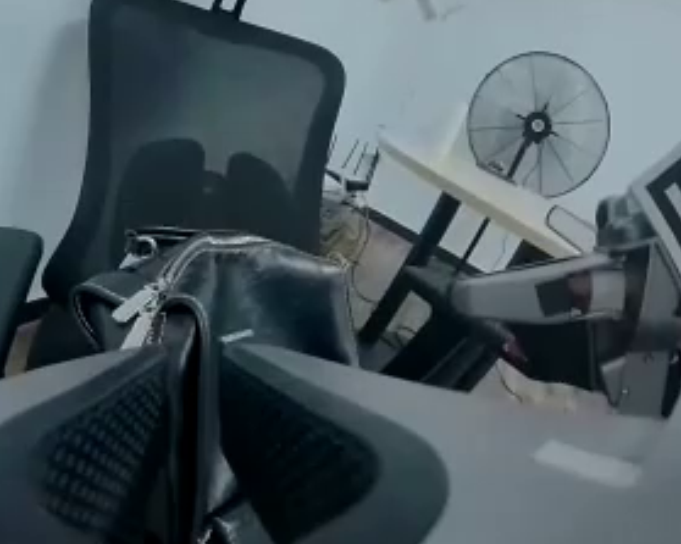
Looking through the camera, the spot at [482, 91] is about 1913 mm away.
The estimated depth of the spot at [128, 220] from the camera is 482 mm.
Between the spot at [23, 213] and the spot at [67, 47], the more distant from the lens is the spot at [23, 213].
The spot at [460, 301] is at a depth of 252 mm.
